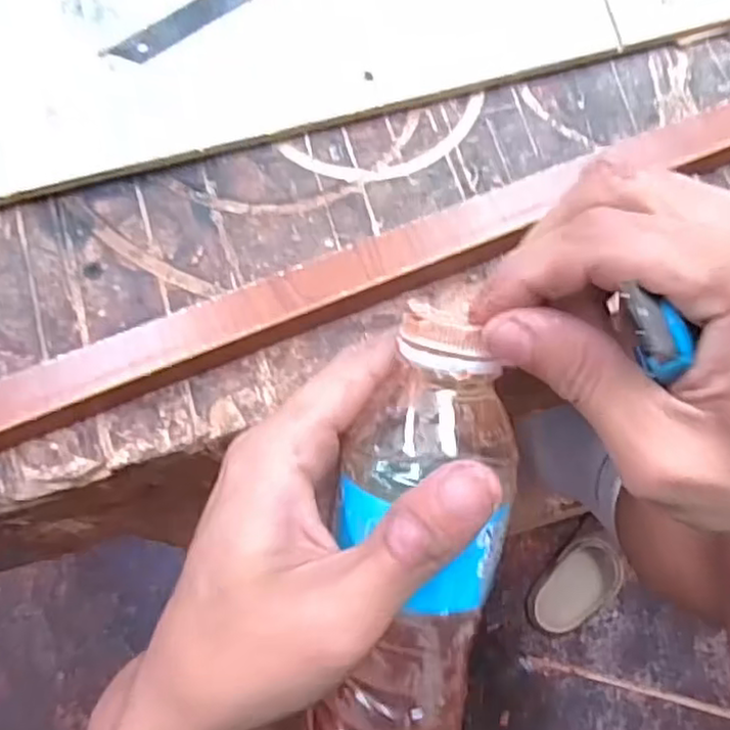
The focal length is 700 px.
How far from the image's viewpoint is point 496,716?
975 millimetres

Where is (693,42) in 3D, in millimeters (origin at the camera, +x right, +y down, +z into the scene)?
(169, -160, 356)

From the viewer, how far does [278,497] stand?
194mm

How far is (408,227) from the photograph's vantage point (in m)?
0.317

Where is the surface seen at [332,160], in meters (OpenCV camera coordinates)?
(-0.011, -0.094, 0.356)

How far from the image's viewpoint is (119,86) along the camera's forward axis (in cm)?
37.6

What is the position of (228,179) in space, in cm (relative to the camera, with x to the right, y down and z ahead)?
(-6.0, -8.4, 35.8)

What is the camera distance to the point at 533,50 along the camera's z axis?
358mm

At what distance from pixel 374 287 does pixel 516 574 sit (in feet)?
2.814

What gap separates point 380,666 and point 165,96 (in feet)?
0.943

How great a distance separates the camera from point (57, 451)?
31.6 centimetres

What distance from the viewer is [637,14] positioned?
357 mm

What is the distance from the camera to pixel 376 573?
17.7cm

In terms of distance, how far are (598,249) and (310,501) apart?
0.103 meters

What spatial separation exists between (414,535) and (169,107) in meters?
0.269

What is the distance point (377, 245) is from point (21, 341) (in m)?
0.163

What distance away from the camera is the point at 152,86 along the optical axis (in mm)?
374
